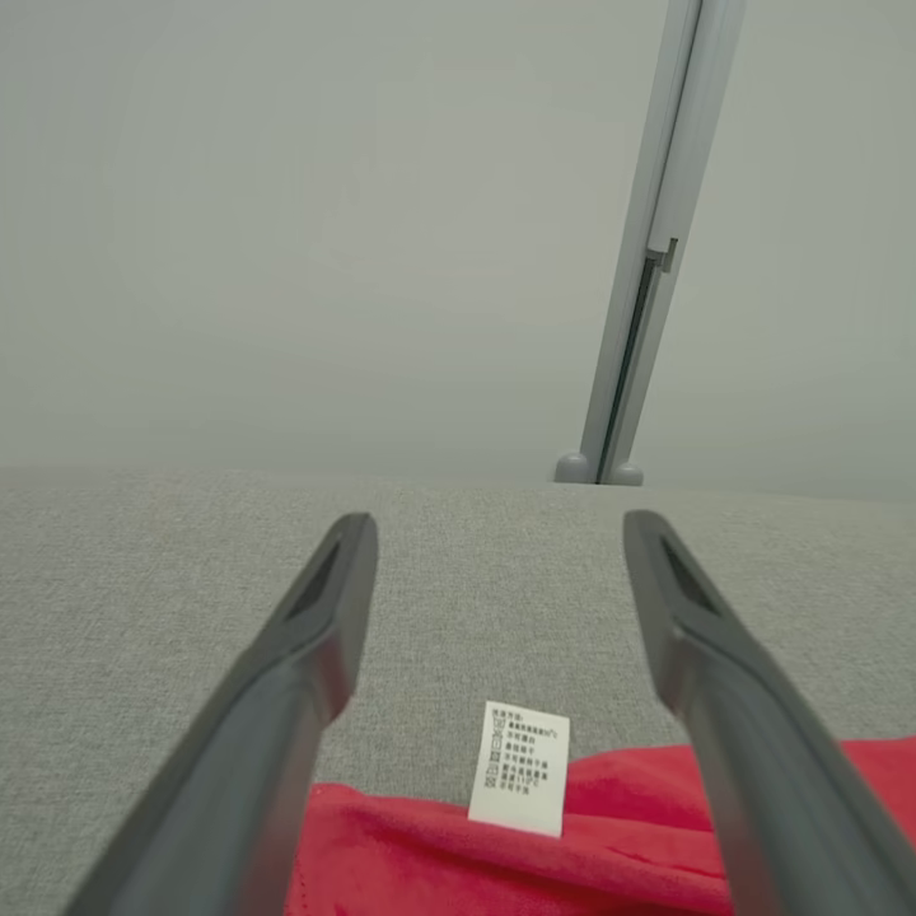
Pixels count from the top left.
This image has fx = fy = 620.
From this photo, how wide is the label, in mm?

26

